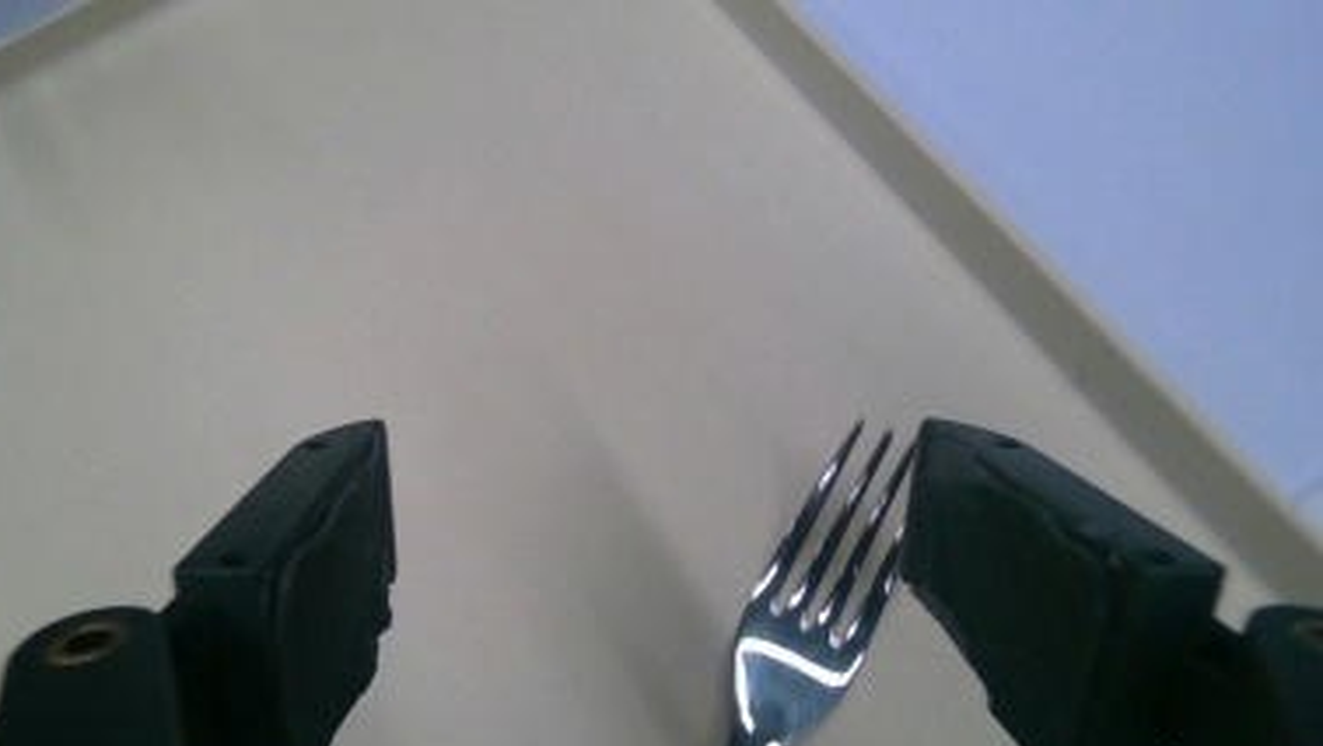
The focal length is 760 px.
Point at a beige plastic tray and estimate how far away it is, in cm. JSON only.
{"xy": [568, 232], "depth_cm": 20.4}
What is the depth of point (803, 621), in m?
0.16
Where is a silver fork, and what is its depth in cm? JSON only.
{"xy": [799, 649], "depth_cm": 16.0}
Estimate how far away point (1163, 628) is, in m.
0.07
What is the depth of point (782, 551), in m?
0.17
